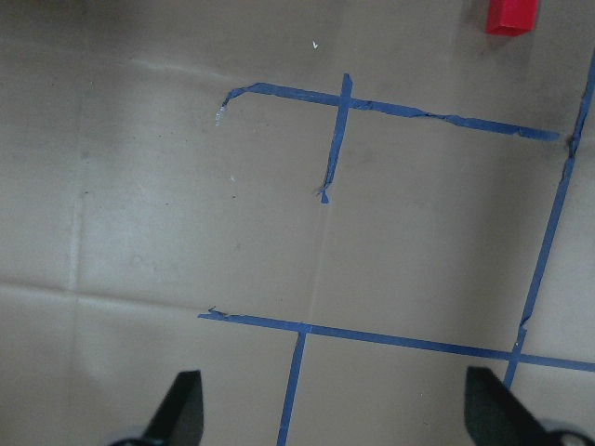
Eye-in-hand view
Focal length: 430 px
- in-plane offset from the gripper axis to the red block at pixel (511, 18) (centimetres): right 17.5, up 21.3
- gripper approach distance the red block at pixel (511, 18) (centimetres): 24.6
